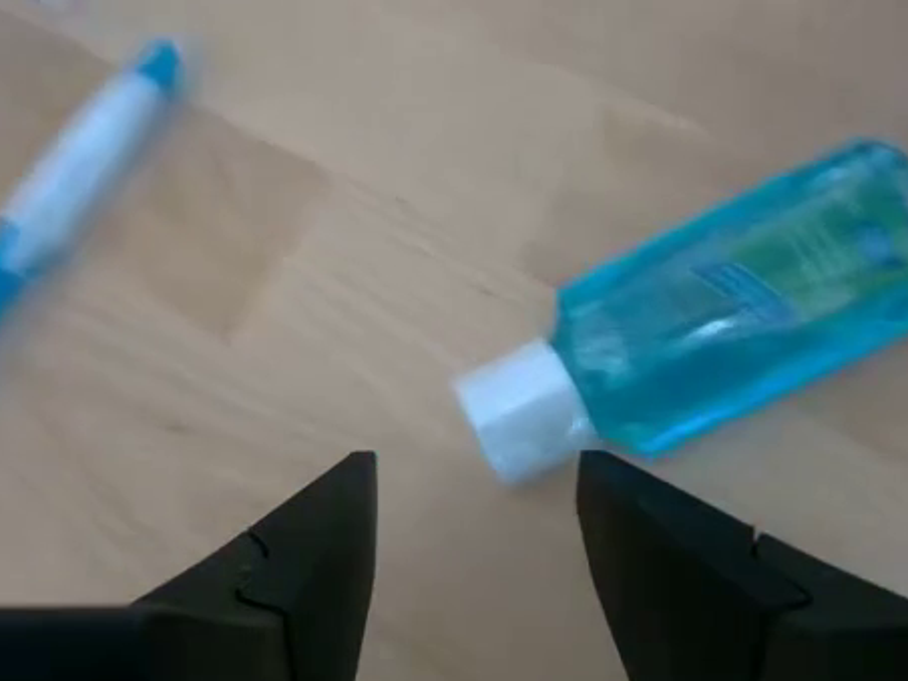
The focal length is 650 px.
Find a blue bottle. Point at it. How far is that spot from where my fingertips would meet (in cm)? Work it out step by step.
Where the fingertips would meet: at (478, 475), depth ≈ 10.9 cm
Blue bottle: at (756, 302), depth ≈ 11.9 cm
Ahead = object depth - fingertip depth = 11.9 - 10.9 = 1.0 cm
Right of the fingertips ≈ 5.2 cm
Down from the fingertips ≈ -3.0 cm
Total distance = √(ahead² + right² + down²) = √(1.0² + 5.2² + (-3.0)²) = 6.1 cm
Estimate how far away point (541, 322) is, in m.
0.14
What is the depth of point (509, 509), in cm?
13.6
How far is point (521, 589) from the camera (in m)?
0.13
